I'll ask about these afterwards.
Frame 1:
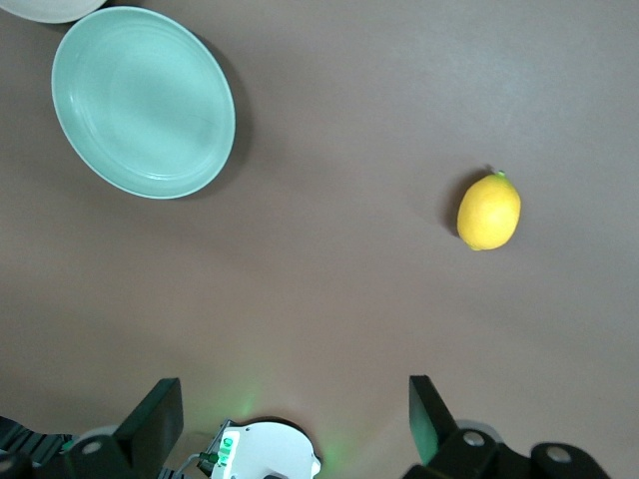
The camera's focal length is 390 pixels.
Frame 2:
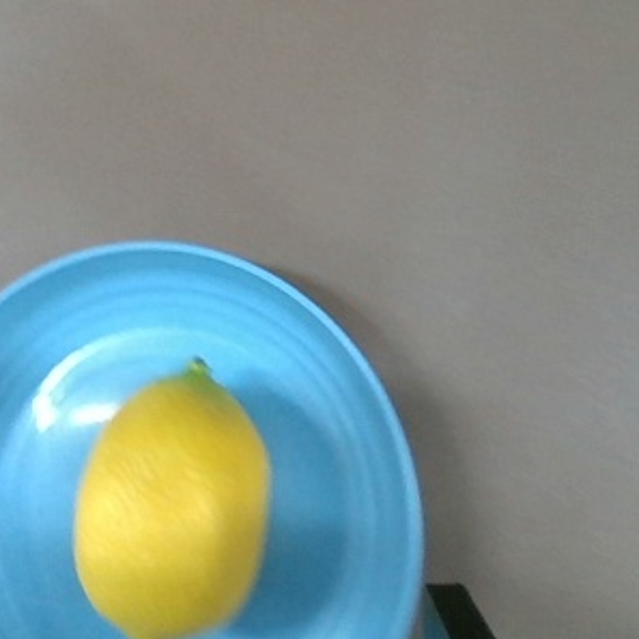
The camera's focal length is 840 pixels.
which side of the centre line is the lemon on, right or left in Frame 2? Left
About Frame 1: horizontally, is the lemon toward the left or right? Right
